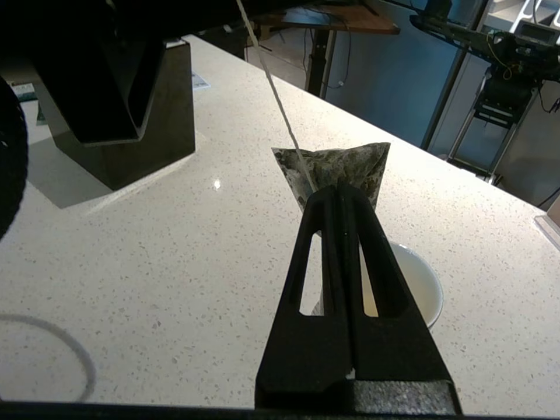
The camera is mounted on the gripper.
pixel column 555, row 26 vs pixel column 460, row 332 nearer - Pixel column 460, row 332
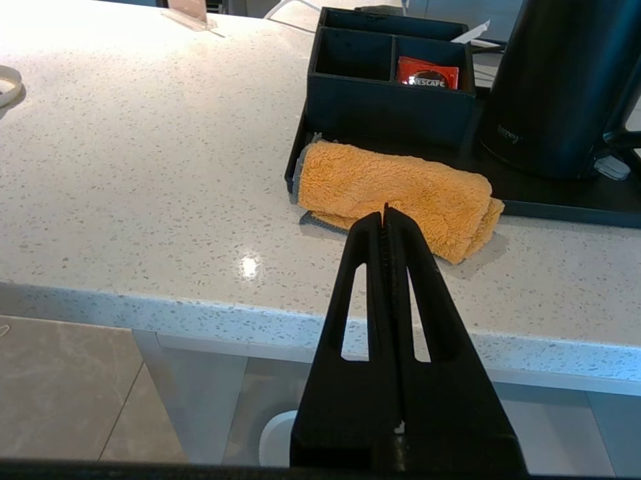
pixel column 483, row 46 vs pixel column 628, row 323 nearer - Pixel column 628, row 323
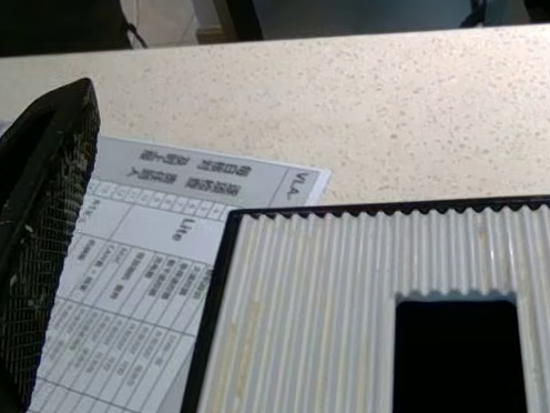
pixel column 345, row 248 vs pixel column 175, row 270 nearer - Pixel column 345, row 248
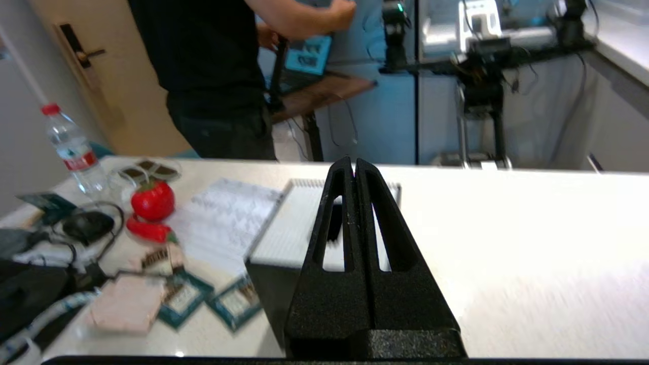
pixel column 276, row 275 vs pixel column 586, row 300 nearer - Pixel column 276, row 275
